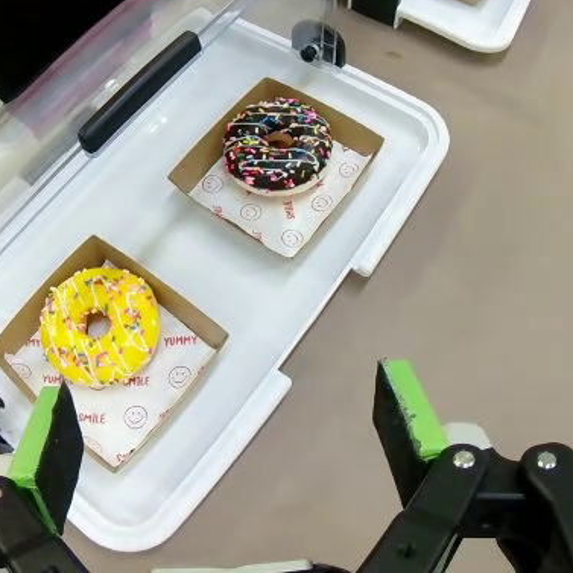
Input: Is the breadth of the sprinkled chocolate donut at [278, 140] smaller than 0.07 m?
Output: Nope.
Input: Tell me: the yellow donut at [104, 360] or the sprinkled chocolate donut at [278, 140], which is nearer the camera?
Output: yellow donut
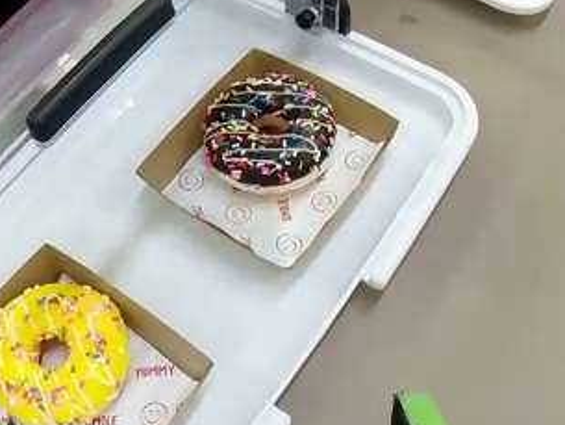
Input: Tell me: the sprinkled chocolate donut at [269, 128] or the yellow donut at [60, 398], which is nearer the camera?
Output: yellow donut
